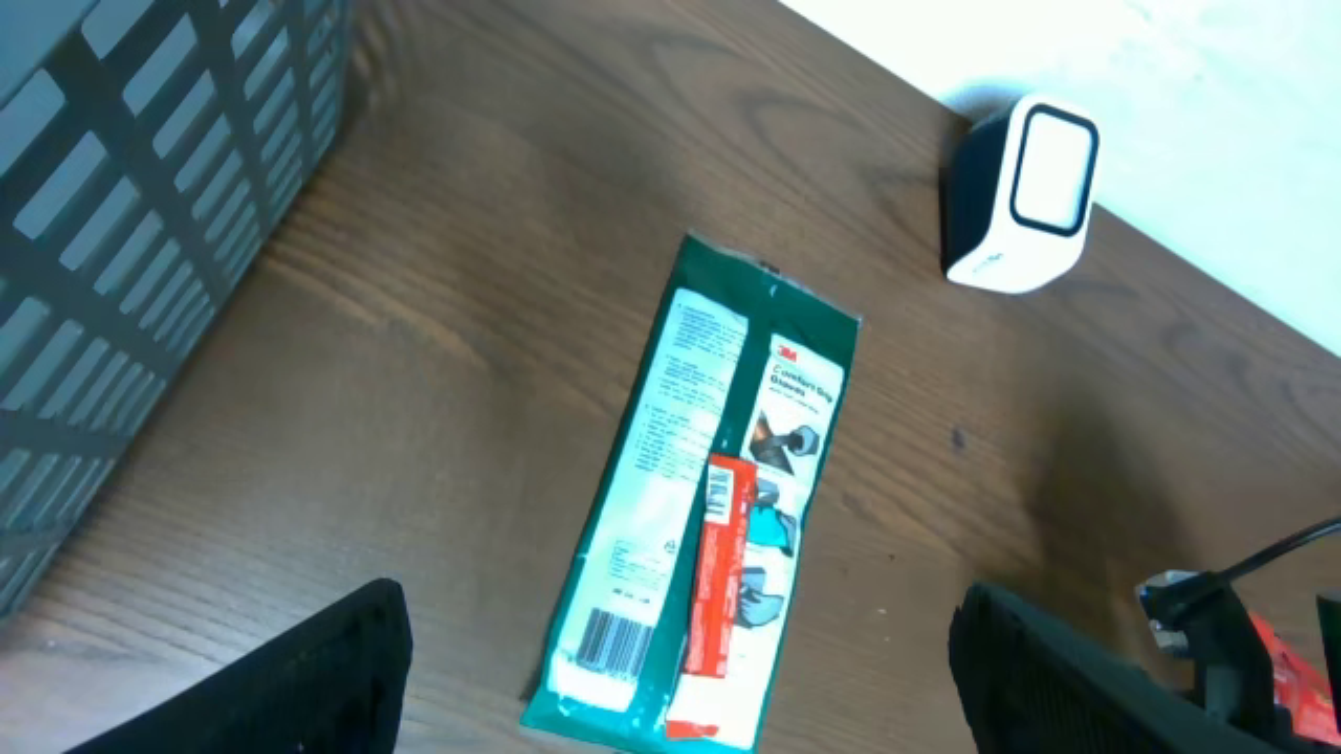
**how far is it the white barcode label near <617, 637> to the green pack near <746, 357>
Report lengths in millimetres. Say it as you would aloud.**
one hundred eighty-three millimetres

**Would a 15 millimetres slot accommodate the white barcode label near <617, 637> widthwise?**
no

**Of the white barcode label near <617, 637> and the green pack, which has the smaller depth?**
the white barcode label

